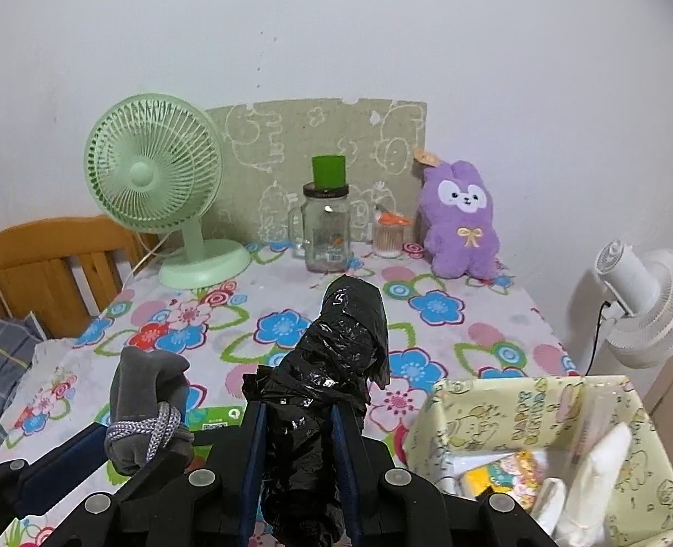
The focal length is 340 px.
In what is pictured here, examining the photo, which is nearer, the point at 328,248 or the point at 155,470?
the point at 155,470

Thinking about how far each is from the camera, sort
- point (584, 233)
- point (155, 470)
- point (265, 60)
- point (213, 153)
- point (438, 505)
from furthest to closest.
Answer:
point (584, 233) > point (265, 60) > point (213, 153) > point (155, 470) > point (438, 505)

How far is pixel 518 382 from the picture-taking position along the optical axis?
8.33 inches

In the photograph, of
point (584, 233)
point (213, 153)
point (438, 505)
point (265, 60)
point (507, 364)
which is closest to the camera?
point (438, 505)

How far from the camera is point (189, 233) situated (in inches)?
21.75

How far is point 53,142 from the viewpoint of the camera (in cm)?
55.3

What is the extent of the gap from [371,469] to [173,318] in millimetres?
450

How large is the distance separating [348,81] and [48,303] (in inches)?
37.32

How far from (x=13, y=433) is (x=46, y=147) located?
66.7cm

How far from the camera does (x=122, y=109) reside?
358 mm

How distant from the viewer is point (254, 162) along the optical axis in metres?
0.62

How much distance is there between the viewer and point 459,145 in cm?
59.7

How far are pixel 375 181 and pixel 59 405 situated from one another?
2.061ft

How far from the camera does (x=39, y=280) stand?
687mm

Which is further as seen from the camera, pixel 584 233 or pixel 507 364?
pixel 584 233

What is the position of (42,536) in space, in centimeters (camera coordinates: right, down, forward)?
(-25.9, 22.4, 14.6)

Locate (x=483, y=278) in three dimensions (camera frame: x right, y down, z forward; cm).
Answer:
(25.0, 0.1, 54.6)

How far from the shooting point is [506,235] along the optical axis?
0.67m

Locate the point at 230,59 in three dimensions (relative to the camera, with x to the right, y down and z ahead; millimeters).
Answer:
(-178, -404, 523)

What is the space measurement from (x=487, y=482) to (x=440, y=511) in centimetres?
19.7

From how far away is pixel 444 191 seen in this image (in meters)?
0.56

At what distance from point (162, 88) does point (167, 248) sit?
1.151 ft

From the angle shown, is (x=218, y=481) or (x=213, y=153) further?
(x=213, y=153)
